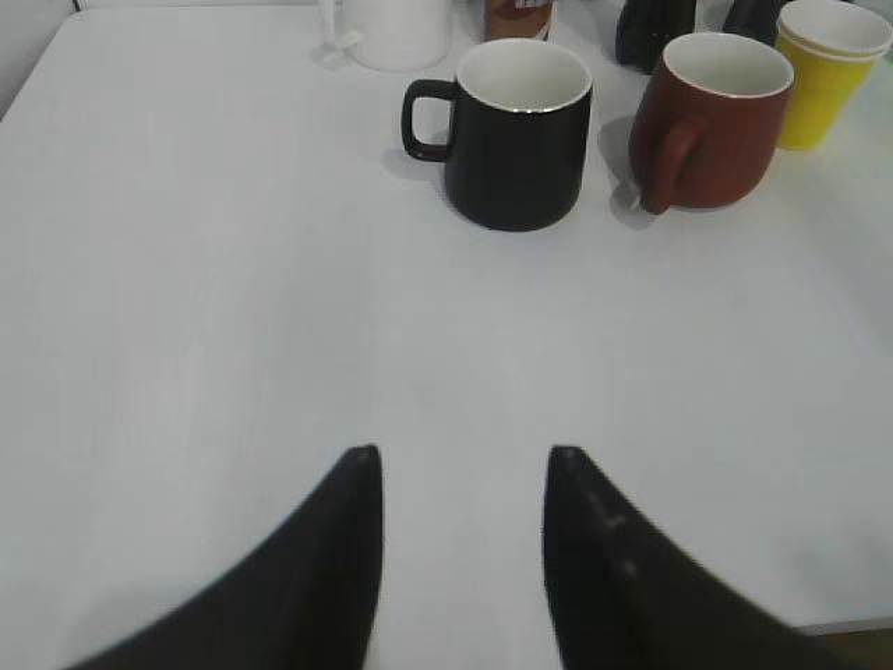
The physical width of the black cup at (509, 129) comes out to 0.12 m.
